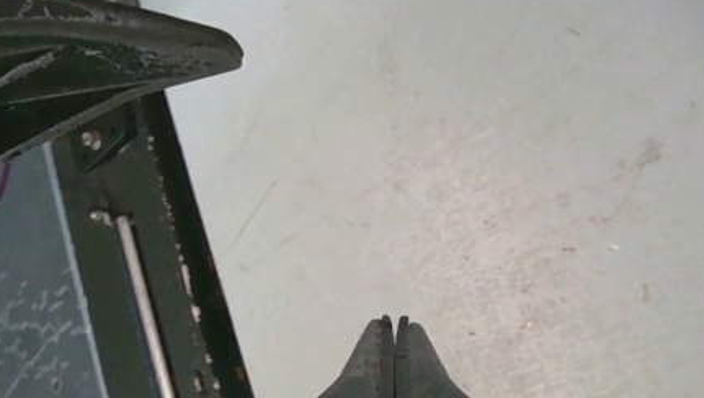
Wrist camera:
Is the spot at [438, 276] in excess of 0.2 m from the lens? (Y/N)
Y
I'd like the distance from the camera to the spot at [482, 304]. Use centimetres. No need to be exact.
32 cm
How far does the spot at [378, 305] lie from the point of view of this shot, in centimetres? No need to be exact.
36 cm
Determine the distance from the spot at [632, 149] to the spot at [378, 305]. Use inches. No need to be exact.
6 in
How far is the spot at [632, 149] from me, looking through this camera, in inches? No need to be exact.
11 in
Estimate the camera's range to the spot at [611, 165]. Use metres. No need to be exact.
0.29 m
